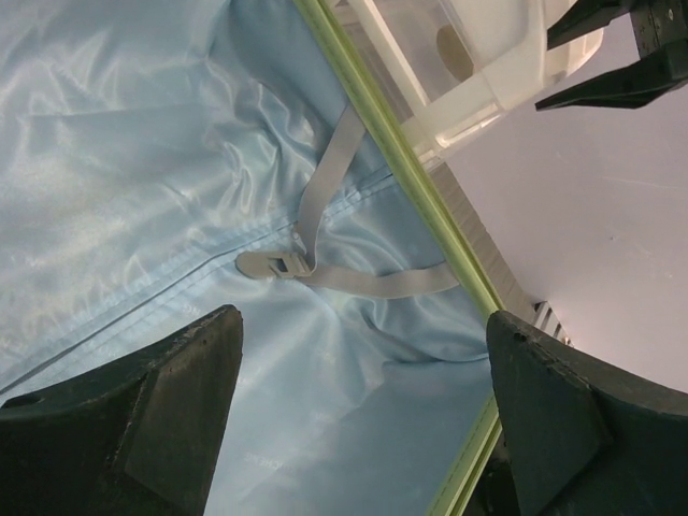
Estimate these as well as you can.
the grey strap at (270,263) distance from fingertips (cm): 24.3
